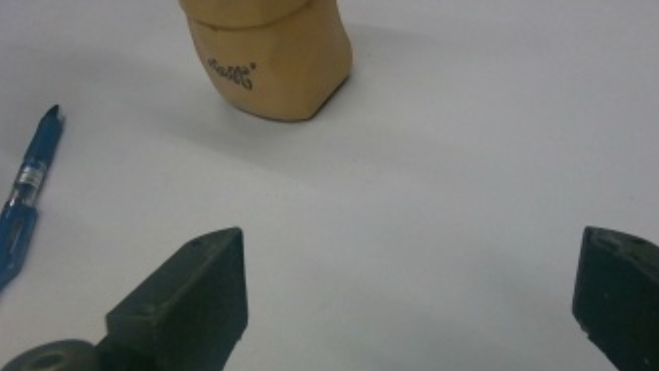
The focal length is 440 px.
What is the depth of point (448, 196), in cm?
19.4
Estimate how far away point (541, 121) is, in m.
0.210
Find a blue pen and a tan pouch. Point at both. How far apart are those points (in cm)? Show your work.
Blue pen: at (5, 255), depth ≈ 21.3 cm
Tan pouch: at (271, 41), depth ≈ 20.1 cm
Difference in the image plane ≈ 16.7 cm
Depth difference = 21.3 - 20.1 = 1.2 cm
Distance = √(difference in the image plane² + depth difference²) = √(16.7² + 1.2²) = 16.7 cm
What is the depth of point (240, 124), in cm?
25.0
